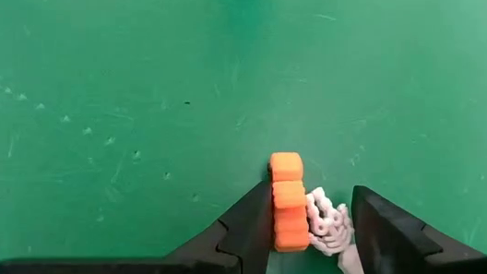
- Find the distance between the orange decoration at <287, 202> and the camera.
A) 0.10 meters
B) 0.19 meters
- A)
